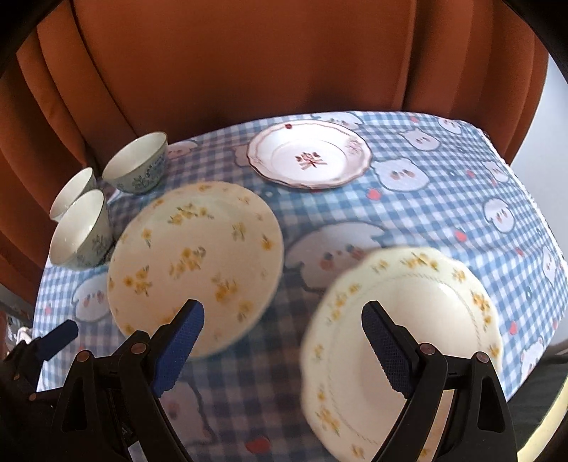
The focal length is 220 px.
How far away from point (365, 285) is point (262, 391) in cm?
13.1

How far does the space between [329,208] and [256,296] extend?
0.15 m

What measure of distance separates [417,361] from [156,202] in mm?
298

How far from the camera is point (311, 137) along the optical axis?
334mm

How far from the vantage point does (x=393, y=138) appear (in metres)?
0.36

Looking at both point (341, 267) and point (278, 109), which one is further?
point (278, 109)

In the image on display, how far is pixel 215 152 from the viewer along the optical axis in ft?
1.15

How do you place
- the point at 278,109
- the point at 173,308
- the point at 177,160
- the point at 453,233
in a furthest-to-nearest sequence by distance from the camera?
the point at 278,109
the point at 177,160
the point at 453,233
the point at 173,308

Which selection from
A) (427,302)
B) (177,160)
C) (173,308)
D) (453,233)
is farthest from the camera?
(177,160)

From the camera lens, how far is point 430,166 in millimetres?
309

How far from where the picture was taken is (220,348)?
0.15 m

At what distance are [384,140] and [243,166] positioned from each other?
26.8 centimetres

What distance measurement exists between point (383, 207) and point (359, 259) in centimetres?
9.0

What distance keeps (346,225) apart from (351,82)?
337 mm

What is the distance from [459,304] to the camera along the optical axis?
6.53 inches

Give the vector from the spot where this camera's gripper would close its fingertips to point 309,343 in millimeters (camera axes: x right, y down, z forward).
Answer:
(18, 36, 17)

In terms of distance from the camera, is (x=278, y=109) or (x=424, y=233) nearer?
(x=424, y=233)

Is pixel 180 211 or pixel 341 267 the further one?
pixel 180 211

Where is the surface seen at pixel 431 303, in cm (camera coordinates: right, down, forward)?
(14.8, 5.9, 17.5)

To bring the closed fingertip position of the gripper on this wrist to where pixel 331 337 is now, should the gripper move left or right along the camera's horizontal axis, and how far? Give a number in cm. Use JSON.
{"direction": "right", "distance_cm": 3.8}

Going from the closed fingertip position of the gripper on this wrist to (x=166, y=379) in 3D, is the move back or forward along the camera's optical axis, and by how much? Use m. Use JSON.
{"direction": "back", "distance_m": 0.066}

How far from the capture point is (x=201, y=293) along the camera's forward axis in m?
0.21

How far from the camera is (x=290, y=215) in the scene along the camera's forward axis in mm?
258

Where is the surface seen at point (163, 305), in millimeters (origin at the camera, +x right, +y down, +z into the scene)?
(-124, 64, 197)

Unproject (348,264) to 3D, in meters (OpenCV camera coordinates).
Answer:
(0.070, 0.022, 0.222)

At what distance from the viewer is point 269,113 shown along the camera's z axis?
1.295ft

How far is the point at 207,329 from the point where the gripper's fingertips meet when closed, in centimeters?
7.8
